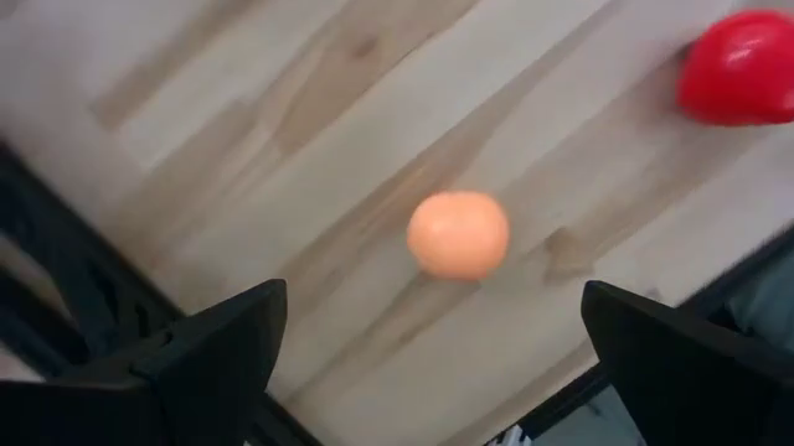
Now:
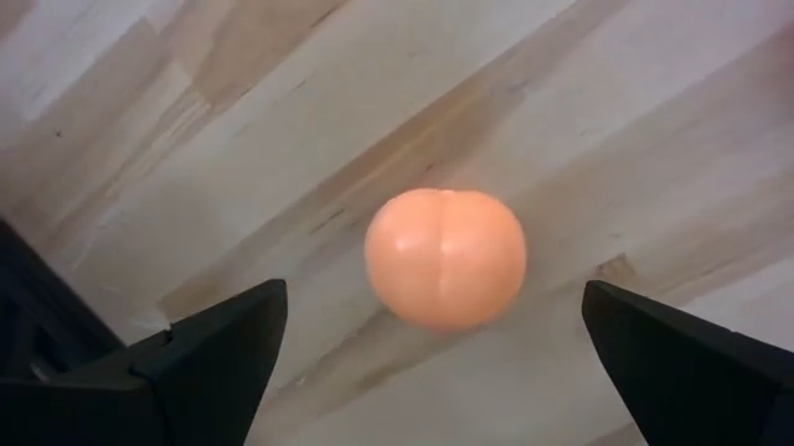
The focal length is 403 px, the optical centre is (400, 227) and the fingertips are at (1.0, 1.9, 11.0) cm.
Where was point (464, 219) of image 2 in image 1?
[470, 210]
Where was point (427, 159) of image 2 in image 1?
[436, 174]
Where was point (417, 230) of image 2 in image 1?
[444, 219]
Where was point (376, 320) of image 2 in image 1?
[406, 290]
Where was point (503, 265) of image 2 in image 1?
[494, 239]
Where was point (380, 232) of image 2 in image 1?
[421, 222]
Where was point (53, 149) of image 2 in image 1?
[164, 191]
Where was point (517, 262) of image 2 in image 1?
[502, 236]
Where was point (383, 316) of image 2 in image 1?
[412, 286]
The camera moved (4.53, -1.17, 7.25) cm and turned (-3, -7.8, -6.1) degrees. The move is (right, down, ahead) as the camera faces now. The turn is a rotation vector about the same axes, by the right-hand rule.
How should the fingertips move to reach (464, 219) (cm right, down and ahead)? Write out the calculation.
Match in image 1: (470, 210)
Lens distortion: small
Corrected for the turn = (470, 210) rotated by (3, 7.8, 6.1) degrees = (531, 199)
Shift in x = 531 − 464 = 67 px
Pixels from centre = 531 − 400 = 131 px
Depth = (focal length × move right − pixels from centre × move ahead) ÷ shift = (403 × 4.53 − 131 × 7.25) ÷ 67 = (1825.59 − 949.75) ÷ 67 = 875.84 ÷ 67 = 13.1 cm
Right of the camera = (x − centre x) × depth ÷ focal length = (464 − 400) × 13.1 ÷ 403 = 2.1 cm
Down from the camera = (y − centre y) × depth ÷ focal length = (219 − 227) × 13.1 ÷ 403 = -0.3 cm
From the fingertips = (right, down, depth) − fingertips = (2.1, -0.3, 13.1) − (1.0, 1.9, 11.0) = (1.1, -2.2, 2.1) cm
Would the fingertips close on that exact spot? no
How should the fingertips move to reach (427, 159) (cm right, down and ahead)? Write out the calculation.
Match in image 1: (436, 174)
Lens distortion: small
Corrected for the turn = (436, 174) rotated by (3, 7.8, 6.1) degrees = (500, 158)
Shift in x = 500 − 427 = 73 px
Pixels from centre = 500 − 400 = 100 px
Depth = (focal length × move right − pixels from centre × move ahead) ÷ shift = (403 × 4.53 − 100 × 7.25) ÷ 73 = (1825.59 − 725) ÷ 73 = 1100.59 ÷ 73 = 15.1 cm
Right of the camera = (x − centre x) × depth ÷ focal length = (427 − 400) × 15.1 ÷ 403 = 1.0 cm
Down from the camera = (y − centre y) × depth ÷ focal length = (159 − 227) × 15.1 ÷ 403 = -2.5 cm
From the fingertips = (right, down, depth) − fingertips = (1.0, -2.5, 15.1) − (1.0, 1.9, 11.0) = (0.0, -4.4, 4.1) cm
Would the fingertips close on that exact spot? no
